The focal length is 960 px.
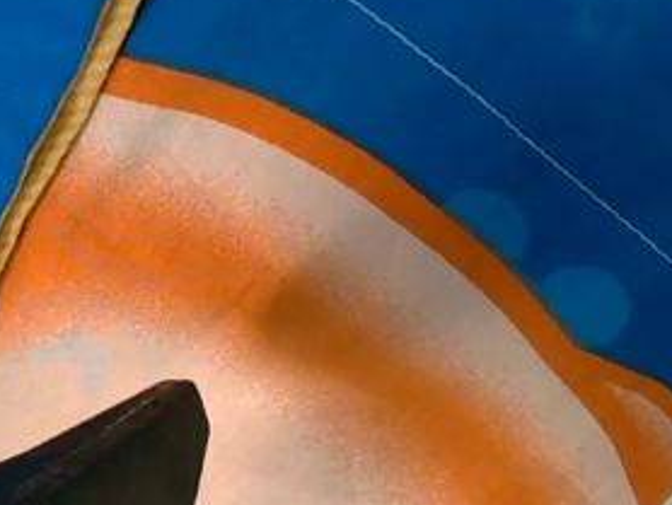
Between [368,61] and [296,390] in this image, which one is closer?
[368,61]

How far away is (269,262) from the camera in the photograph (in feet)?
0.539

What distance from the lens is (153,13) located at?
15.5cm

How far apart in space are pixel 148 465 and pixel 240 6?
70mm

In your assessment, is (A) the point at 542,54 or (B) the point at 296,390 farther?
(B) the point at 296,390

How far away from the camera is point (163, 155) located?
162mm

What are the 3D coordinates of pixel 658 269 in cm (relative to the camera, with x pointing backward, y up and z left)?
(-14.8, -0.3, -5.2)

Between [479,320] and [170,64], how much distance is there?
0.065 metres

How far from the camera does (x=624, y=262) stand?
149mm

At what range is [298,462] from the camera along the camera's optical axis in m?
0.178

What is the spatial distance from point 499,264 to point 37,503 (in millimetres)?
82

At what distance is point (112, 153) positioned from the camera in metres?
0.164

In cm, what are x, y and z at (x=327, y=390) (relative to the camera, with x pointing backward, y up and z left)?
(-17.1, -2.4, 0.1)

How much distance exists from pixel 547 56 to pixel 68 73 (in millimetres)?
77

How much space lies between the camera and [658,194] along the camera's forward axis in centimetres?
14.4

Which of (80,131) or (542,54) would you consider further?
(80,131)

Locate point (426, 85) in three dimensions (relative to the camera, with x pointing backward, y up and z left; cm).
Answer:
(-14.9, 2.6, -1.4)

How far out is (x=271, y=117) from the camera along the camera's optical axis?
0.156 m

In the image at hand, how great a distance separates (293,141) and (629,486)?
0.085m

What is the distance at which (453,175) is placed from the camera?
0.499ft
